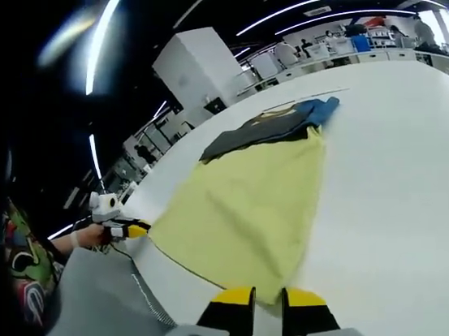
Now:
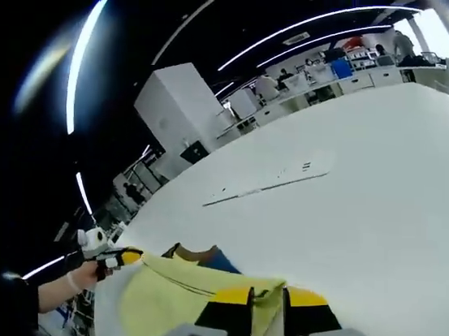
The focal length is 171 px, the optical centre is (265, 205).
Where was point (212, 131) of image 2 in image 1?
[232, 89]
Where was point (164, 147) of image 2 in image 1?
[182, 104]
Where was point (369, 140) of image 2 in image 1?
[371, 79]
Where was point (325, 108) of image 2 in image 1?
[344, 68]
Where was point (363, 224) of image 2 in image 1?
[367, 96]
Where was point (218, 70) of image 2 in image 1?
[236, 35]
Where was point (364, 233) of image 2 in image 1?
[367, 97]
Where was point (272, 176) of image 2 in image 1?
[313, 92]
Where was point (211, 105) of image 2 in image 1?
[231, 66]
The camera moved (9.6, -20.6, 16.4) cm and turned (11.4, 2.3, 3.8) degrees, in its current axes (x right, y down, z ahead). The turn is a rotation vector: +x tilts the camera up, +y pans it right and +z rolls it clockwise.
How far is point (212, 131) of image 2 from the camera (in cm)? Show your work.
In image 1: (232, 89)
Lens distortion: too large to triangulate
Depth by eye ~ 255.1 cm
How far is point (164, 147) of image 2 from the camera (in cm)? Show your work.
In image 1: (182, 104)
Lens distortion: too large to triangulate
Depth by eye ~ 270.8 cm
